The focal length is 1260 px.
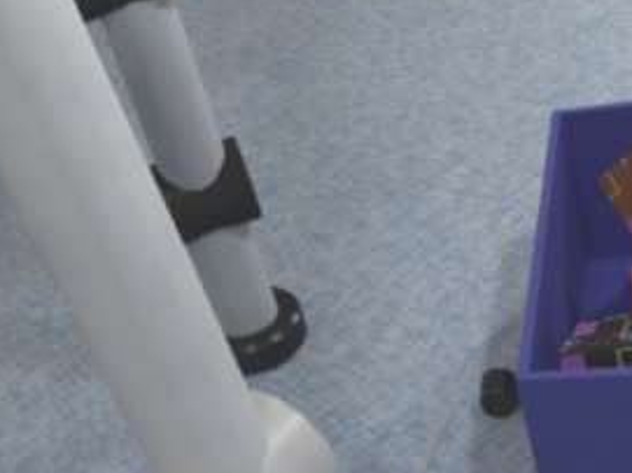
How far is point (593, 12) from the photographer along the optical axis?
1.726m

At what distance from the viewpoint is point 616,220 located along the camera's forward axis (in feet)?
4.025

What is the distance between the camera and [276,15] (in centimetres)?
201.9

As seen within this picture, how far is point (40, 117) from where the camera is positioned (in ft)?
2.262

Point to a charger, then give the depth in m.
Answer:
(497, 392), 1.089 m
